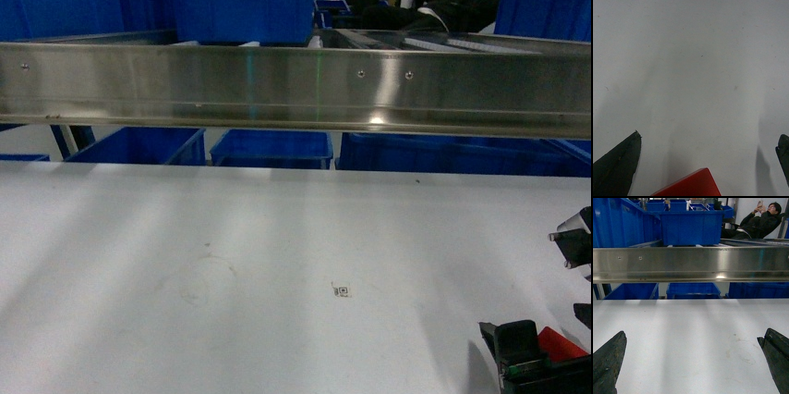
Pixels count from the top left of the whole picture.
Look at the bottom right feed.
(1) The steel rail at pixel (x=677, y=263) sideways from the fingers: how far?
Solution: left by 0.015 metres
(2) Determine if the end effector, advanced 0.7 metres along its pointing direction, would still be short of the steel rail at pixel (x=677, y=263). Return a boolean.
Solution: false
